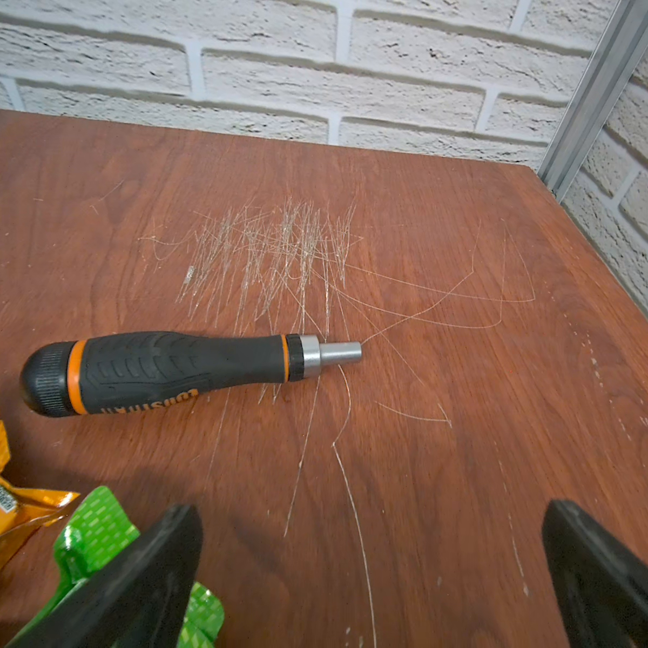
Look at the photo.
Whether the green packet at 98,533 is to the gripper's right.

no

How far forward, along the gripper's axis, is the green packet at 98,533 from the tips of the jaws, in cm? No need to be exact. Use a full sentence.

Looking down the gripper's axis, the fingertips are behind the green packet at 98,533 by 2 cm.

